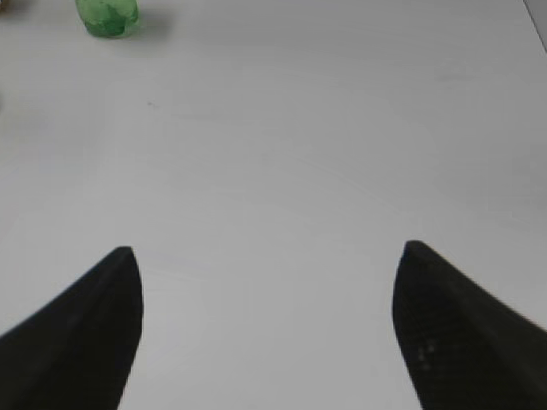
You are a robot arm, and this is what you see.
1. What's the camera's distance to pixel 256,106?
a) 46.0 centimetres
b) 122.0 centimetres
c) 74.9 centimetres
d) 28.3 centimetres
a) 46.0 centimetres
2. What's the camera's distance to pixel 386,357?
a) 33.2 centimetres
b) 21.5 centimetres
a) 33.2 centimetres
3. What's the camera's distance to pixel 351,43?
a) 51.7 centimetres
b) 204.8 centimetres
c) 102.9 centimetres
a) 51.7 centimetres
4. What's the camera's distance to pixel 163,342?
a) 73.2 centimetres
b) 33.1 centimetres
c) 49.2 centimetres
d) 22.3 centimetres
b) 33.1 centimetres
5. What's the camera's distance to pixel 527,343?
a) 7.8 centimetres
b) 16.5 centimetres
a) 7.8 centimetres
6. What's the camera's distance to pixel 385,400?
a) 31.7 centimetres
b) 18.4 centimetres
a) 31.7 centimetres
